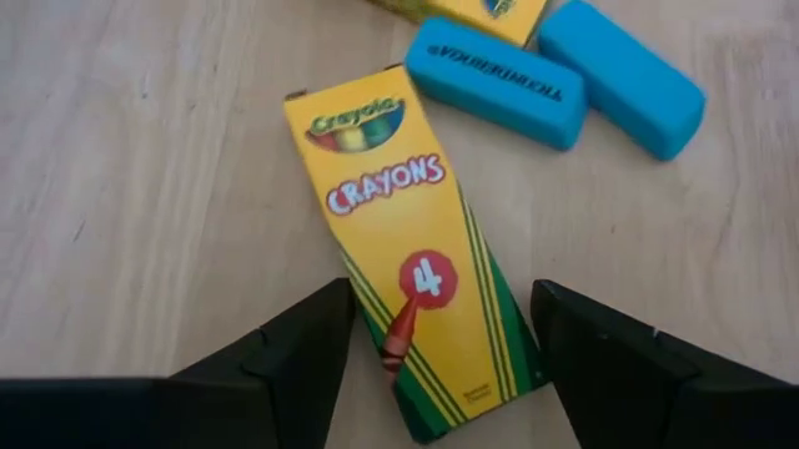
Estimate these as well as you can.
Q: Where, right or left, would the blue eraser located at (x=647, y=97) be in a left-right mirrored copy of the picture?
(a) right
(b) left
A: b
Q: If a hook dragged the blue eraser horizontally until it reached the nearer side edge of the picture, would it move right or left?
(a) left
(b) right
A: b
